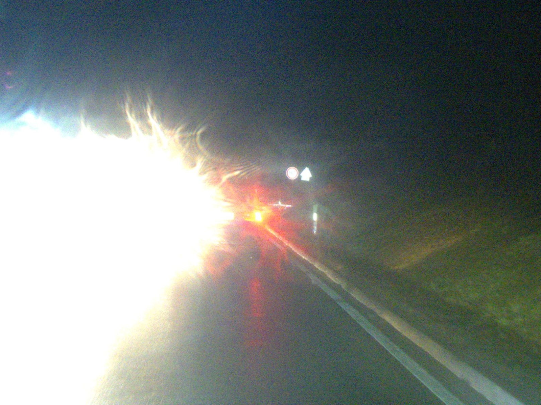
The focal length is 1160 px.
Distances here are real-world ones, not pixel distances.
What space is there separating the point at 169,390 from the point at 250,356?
2158 millimetres

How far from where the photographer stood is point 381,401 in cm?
850

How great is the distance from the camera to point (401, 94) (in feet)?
130

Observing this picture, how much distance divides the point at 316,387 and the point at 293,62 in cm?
3955

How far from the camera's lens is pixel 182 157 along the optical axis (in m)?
22.5

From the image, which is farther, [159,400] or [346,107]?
[346,107]

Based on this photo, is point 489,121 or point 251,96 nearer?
point 489,121

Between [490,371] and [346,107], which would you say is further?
[346,107]

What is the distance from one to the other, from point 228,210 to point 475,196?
22.1 ft

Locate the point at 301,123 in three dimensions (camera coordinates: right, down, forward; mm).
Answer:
(1536, -3869, 56634)

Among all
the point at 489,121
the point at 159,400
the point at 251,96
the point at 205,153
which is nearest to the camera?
the point at 159,400

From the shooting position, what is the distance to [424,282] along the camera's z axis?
60.0 feet

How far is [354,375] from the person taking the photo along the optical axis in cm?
966

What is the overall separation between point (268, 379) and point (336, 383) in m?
0.58

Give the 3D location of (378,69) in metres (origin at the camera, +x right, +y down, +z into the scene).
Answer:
(3.97, -4.86, 42.58)

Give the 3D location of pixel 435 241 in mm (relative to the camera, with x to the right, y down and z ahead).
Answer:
(3153, 735, 22201)

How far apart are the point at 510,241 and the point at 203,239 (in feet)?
22.1

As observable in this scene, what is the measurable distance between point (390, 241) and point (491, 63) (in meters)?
5.78

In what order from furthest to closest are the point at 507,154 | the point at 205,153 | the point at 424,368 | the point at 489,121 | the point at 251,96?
the point at 251,96 → the point at 489,121 → the point at 507,154 → the point at 205,153 → the point at 424,368

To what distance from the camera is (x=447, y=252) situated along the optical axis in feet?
64.8

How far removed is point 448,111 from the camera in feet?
118

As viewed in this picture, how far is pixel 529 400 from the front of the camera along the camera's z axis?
789 centimetres

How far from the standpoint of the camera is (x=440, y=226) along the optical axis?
2448 centimetres
